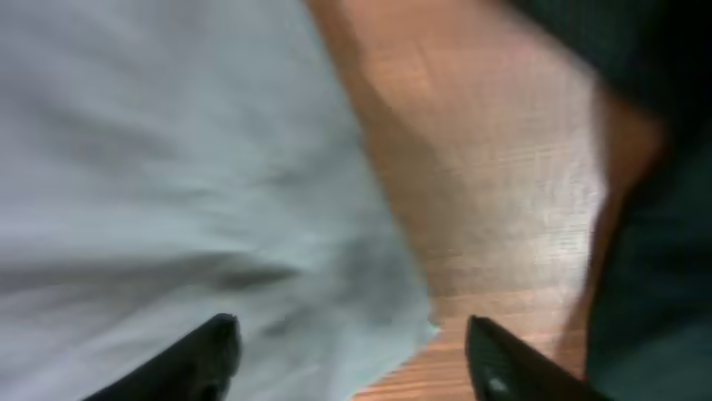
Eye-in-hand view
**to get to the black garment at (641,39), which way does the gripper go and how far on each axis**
right 9.0 cm, up 7.0 cm, forward 5.1 cm

